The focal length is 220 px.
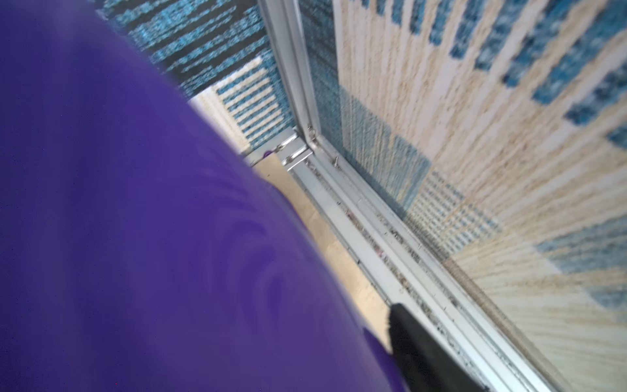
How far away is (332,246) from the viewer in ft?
0.883

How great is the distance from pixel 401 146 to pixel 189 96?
0.248m

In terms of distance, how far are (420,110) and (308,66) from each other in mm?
175

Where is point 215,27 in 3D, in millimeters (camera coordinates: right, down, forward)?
(-100, -164, 233)

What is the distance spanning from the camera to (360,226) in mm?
296

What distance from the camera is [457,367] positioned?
6.3 cm

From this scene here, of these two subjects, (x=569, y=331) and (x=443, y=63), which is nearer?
(x=443, y=63)

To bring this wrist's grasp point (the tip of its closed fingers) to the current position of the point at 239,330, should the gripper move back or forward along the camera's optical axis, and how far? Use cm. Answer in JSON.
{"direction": "back", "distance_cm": 4.6}

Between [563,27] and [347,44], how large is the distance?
14.5 centimetres

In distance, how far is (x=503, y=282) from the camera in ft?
0.658

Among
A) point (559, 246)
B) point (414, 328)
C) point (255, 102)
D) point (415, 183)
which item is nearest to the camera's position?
point (414, 328)

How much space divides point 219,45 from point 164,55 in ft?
0.187

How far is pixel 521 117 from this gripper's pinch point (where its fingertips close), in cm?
13.8

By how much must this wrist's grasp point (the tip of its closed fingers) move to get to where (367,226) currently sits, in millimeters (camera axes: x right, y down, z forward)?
(75, -11, 197)

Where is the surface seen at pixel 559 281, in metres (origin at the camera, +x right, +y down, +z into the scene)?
(0.168, 0.055, 0.148)

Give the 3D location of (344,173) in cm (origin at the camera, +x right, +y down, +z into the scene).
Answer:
(5.6, -3.0, 35.2)

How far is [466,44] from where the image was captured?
11.3 centimetres

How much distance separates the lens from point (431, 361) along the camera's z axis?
0.064m

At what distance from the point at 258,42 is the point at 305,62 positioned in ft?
0.196

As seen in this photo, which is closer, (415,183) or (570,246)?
(570,246)

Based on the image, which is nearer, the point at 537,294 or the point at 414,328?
the point at 414,328

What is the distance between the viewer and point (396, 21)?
140 millimetres

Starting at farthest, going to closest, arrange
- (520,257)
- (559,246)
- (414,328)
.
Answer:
(520,257) > (559,246) > (414,328)

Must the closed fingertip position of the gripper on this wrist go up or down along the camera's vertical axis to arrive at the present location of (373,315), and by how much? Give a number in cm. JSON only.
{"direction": "down", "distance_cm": 6.9}

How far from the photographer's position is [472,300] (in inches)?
10.17

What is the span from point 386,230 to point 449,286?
9.5 centimetres

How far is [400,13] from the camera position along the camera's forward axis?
0.135 m
